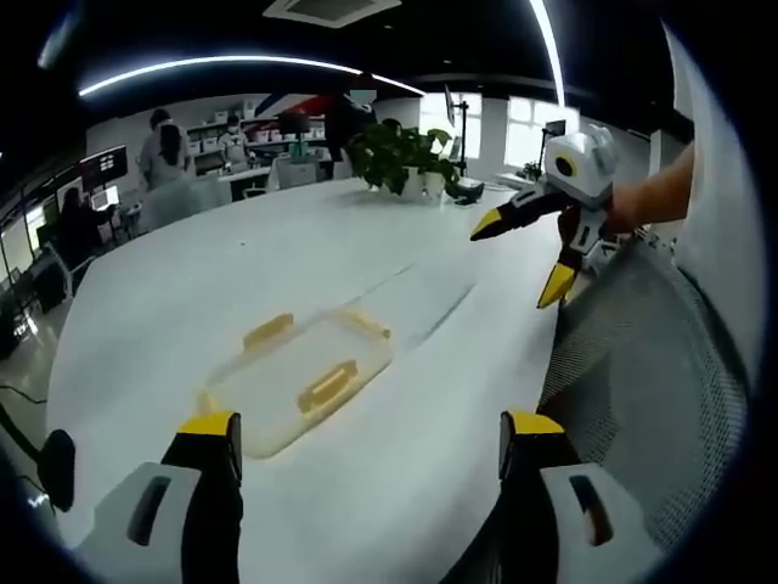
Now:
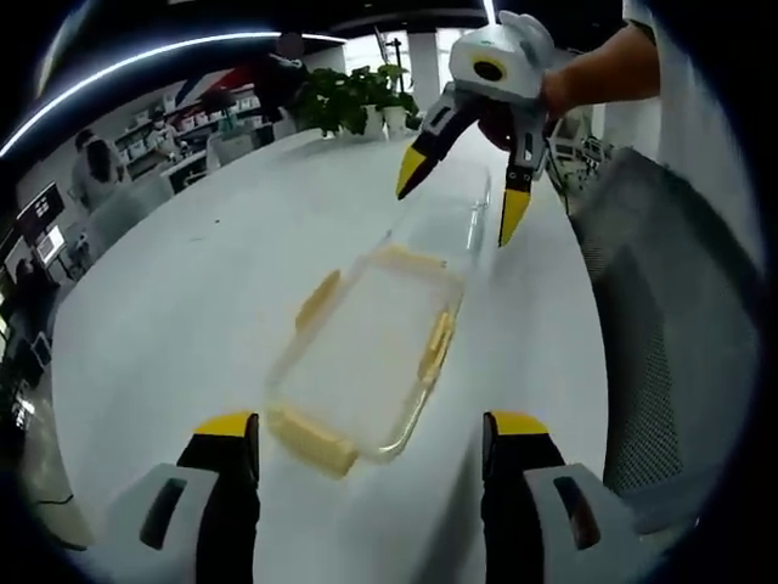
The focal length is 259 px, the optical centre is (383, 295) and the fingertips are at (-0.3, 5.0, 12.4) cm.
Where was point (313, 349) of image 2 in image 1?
[249, 368]
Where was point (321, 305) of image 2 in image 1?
[270, 337]
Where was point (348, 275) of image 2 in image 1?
[303, 321]
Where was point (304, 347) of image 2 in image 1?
[245, 364]
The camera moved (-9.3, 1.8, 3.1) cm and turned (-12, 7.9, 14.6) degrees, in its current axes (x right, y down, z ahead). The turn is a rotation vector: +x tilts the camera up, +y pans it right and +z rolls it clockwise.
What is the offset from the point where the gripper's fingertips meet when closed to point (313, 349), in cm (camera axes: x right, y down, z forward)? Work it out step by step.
In image 1: (249, 368)
Lens distortion: too large to triangulate
Depth by eye ≈ 19.6 cm
Right of the camera ≈ -5.6 cm
Down from the camera ≈ 4.3 cm
Offset = (right, down, depth) − fingertips = (-5.6, 4.3, 19.6) − (-0.3, 5.0, 12.4) = (-5.3, -0.7, 7.2) cm
If I closed now, would that point be between the fingertips? no
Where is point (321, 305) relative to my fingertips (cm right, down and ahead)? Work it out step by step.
In image 1: (270, 337)
Lens distortion: too large to triangulate
Depth by eye ≈ 20.9 cm
Right of the camera = (x − centre x) × depth ÷ focal length = (321 − 383) × 20.9 ÷ 259 = -5.0 cm
Down from the camera = (y − centre y) × depth ÷ focal length = (305 − 295) × 20.9 ÷ 259 = 0.8 cm
Offset = (right, down, depth) − fingertips = (-5.0, 0.8, 20.9) − (-0.3, 5.0, 12.4) = (-4.7, -4.2, 8.5) cm
If I closed now, would that point be between the fingertips? no
